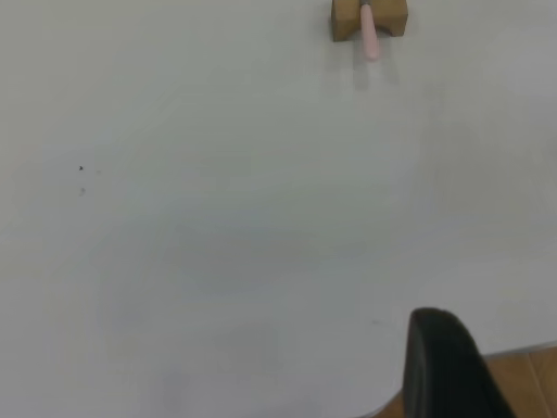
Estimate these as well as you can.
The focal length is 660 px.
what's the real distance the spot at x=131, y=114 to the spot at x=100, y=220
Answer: That's roughly 10 centimetres.
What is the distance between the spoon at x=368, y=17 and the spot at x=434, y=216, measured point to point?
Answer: About 18 centimetres apart.
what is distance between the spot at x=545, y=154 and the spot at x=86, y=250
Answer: Just about 36 centimetres.
